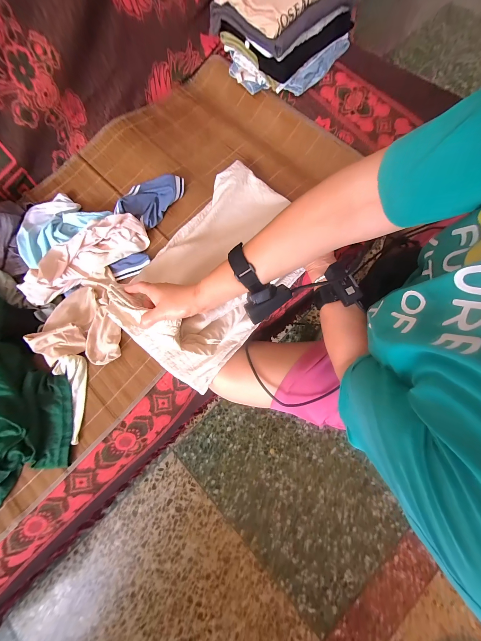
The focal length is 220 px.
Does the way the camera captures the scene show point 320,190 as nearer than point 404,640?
Yes

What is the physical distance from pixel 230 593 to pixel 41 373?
0.861 m

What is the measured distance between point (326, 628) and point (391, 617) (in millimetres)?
196

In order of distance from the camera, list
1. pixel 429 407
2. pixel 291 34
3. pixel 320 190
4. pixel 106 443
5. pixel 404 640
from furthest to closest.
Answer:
1. pixel 404 640
2. pixel 291 34
3. pixel 106 443
4. pixel 320 190
5. pixel 429 407

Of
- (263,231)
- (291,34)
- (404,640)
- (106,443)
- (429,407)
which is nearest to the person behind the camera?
(429,407)

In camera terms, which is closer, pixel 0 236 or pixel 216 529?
pixel 0 236

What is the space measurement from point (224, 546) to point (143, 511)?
29.0 cm

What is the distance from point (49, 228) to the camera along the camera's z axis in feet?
1.613

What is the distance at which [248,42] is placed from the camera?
538mm

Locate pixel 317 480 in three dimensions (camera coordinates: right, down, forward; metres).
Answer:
(0.262, 0.544, 0.750)

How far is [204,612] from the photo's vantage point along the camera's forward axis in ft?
2.197

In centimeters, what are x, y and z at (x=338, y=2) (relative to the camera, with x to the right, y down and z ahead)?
(22.4, -73.1, 50.7)

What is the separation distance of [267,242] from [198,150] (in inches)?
19.08

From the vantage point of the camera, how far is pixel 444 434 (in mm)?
152

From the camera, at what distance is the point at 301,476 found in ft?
2.508

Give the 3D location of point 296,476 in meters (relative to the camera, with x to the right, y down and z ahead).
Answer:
(0.194, 0.540, 0.762)

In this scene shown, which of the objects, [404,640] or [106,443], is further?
[404,640]

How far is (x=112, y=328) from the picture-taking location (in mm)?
466

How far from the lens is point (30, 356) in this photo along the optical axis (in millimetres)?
434

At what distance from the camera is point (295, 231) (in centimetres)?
25.3

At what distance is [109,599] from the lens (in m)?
0.685

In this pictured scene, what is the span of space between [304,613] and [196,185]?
4.096 ft

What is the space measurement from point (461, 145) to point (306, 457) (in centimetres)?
85.1
